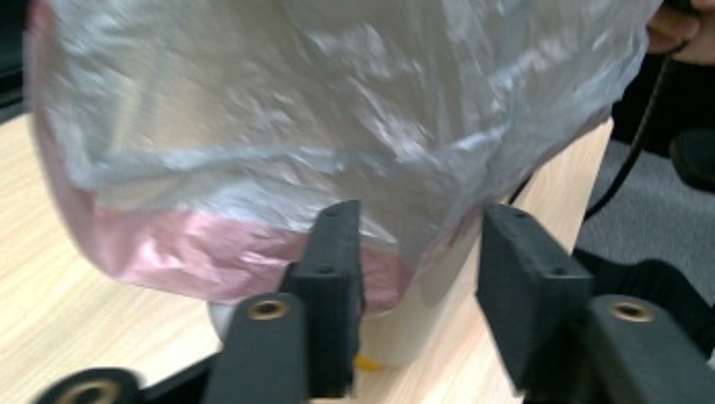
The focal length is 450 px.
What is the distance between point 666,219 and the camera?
1276 mm

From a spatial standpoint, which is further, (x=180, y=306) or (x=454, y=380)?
(x=180, y=306)

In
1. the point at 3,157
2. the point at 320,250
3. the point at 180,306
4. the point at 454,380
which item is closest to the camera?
the point at 320,250

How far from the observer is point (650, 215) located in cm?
128.7

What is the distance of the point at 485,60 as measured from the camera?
0.102m

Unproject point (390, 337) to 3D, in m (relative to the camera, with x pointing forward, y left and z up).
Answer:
(0.252, -0.019, -0.077)

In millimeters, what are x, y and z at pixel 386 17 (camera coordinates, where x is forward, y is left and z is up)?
(105, -7, 43)

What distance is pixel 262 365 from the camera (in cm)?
5.8

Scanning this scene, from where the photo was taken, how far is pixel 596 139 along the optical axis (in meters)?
0.531

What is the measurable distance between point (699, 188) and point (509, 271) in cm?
43.4

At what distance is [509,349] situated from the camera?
8.6 cm

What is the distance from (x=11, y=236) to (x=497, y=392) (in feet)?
1.413

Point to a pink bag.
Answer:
[194, 252]

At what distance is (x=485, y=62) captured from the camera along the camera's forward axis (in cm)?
10.7

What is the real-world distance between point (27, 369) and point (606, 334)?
38.6 centimetres

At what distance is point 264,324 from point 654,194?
1.597 meters

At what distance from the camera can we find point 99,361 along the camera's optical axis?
32.7 centimetres

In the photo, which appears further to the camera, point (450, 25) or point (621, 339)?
point (450, 25)
